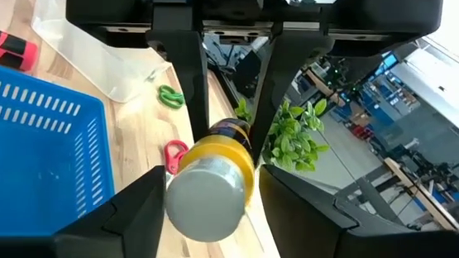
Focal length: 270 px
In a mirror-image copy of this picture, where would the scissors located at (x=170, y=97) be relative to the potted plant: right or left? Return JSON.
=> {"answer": "right"}
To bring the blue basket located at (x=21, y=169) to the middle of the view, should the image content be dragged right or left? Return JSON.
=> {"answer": "right"}
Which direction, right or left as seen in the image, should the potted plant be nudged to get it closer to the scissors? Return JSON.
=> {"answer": "left"}
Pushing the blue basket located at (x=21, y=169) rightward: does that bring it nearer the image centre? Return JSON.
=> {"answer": "yes"}
